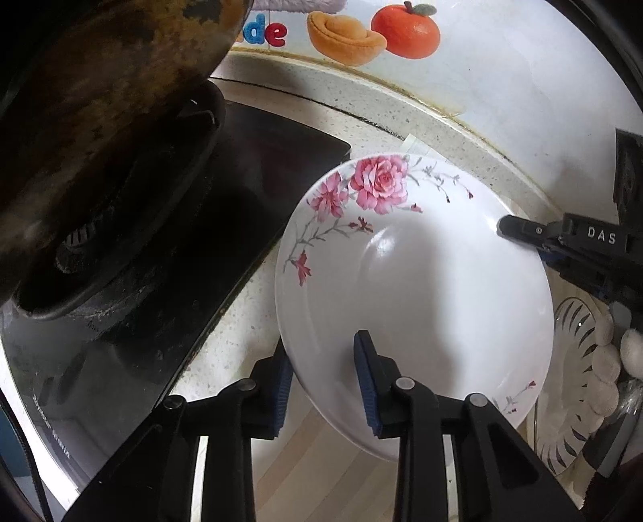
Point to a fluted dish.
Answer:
(571,386)

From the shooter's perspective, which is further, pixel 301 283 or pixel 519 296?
pixel 519 296

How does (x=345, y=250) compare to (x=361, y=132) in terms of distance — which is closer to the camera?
(x=345, y=250)

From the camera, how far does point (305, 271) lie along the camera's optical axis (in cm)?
12.8

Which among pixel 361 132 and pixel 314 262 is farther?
pixel 361 132

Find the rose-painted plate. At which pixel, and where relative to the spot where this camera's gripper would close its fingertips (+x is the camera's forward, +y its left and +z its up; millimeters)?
(414, 293), offset (27, -61, 20)

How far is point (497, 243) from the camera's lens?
0.515 ft

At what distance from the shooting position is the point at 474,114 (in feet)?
0.577

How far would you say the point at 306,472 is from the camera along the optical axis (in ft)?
0.400

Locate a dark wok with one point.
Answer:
(101, 133)

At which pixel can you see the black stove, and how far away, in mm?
(225,225), 168 mm

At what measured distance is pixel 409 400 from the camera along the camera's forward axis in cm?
6.5

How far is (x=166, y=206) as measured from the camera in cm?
11.2

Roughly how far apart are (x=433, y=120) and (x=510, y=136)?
0.091m

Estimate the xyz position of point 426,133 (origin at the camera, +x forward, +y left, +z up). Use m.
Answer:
(0.207, -0.105, 0.142)

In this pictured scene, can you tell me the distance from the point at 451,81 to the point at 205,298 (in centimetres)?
28.2

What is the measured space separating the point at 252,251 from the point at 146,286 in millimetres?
86

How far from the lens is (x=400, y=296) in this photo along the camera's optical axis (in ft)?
0.510

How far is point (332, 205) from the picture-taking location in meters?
0.143

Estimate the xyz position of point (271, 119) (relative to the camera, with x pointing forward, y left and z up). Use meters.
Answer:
(0.200, 0.051, 0.147)

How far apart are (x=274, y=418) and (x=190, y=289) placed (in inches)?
4.87
